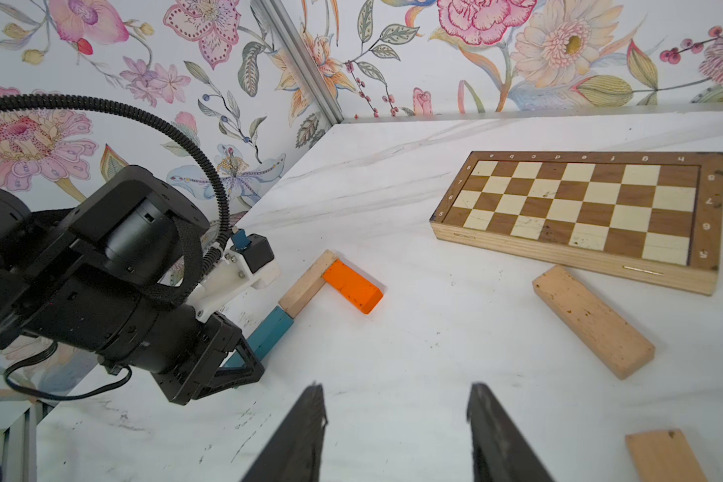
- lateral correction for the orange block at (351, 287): left
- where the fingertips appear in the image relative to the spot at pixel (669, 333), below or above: below
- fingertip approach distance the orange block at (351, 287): 25.0 cm
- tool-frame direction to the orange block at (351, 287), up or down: down
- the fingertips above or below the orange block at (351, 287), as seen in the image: below
